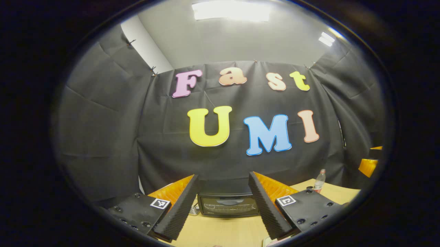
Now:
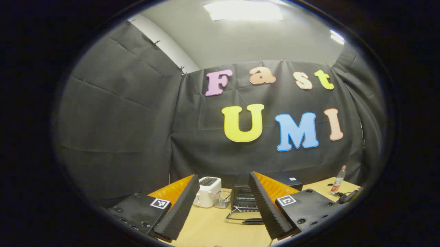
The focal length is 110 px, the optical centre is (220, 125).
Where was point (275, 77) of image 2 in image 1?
[247, 78]
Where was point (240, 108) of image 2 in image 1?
[206, 111]
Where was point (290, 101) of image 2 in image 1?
[261, 102]
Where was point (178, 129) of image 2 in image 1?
[144, 133]
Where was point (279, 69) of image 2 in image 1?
[252, 70]
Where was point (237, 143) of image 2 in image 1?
[203, 147]
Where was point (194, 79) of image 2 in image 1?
[163, 80]
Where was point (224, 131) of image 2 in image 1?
[189, 135]
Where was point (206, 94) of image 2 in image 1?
[173, 95]
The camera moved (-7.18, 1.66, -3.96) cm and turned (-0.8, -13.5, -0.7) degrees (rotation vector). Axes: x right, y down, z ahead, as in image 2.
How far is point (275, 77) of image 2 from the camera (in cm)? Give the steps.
Same point in image 1: (247, 78)
Lens distortion: too large to triangulate
Estimated depth ≈ 92.8 cm
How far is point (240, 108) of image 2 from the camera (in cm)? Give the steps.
Same point in image 1: (206, 111)
Lens distortion: small
Corrected for the turn = (206, 111) rotated by (0.8, 13.5, 0.7) degrees = (232, 109)
Disparity in x = 232 - 240 = -8 px, too small to triangulate
Estimated depth ≈ 90.7 cm
